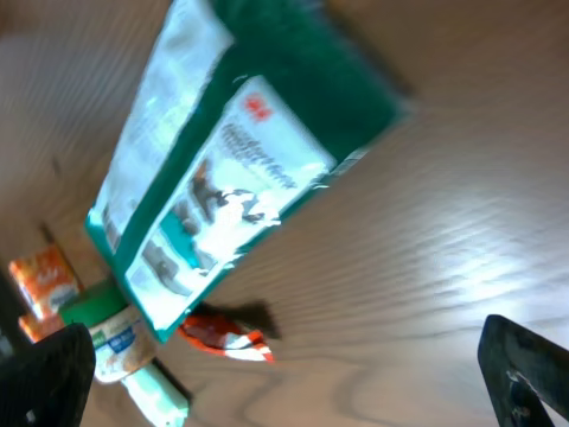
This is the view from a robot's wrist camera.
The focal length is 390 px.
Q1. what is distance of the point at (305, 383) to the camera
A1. About 295 millimeters from the camera.

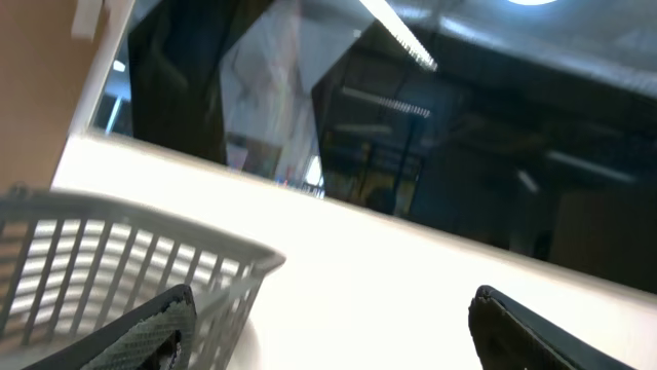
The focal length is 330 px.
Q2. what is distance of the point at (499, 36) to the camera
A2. About 685 millimeters from the camera.

